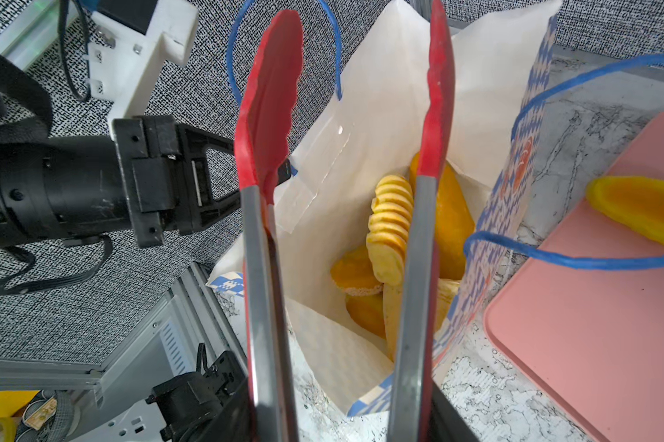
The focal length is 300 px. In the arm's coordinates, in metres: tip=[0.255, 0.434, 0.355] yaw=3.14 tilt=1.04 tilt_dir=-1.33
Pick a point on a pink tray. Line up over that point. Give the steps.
Pink tray: pixel (647, 351)
Where the gripper would land: (336, 393)
Gap right in the image: about 0.216 m
Gap up in the image: about 0.041 m
Image right, in the arm's axes = (cos(yaw), sin(yaw)) = (cos(3.14), sin(3.14)) = (-1.000, 0.002)
Image up, in the arm's axes = (-sin(yaw), cos(yaw)) = (-0.002, -1.000)
Move = gap right * image right + gap up * image up = 0.216 * (-1.000, 0.002) + 0.041 * (-0.002, -1.000) = (-0.216, -0.041) m
Target = tip + move = (0.255, 0.434) + (-0.216, -0.041) = (0.039, 0.393) m
Distance to move = sqrt((-0.216)^2 + (-0.041)^2) = 0.220 m
Lined up before moving (within 0.02 m)? 0.220 >= 0.02, so no
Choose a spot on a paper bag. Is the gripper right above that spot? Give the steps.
Paper bag: pixel (359, 144)
Where the gripper would land: (336, 393)
Gap right in the image: about -0.020 m (as if seen from straight overhead; perspective puts the point's pixel right of the landing spot)
Gap up in the image: about 0.210 m
Image right, in the arm's axes = (cos(yaw), sin(yaw)) = (cos(3.14), sin(3.14)) = (-1.000, 0.002)
Image up, in the arm's axes = (-sin(yaw), cos(yaw)) = (-0.002, -1.000)
Move = gap right * image right + gap up * image up = -0.020 * (-1.000, 0.002) + 0.210 * (-0.002, -1.000) = (0.020, -0.210) m
Target = tip + move = (0.255, 0.434) + (0.020, -0.210) = (0.275, 0.224) m
Distance to move = sqrt(0.020^2 + (-0.210)^2) = 0.211 m
Lined up (within 0.02 m)? 0.211 >= 0.02, so no
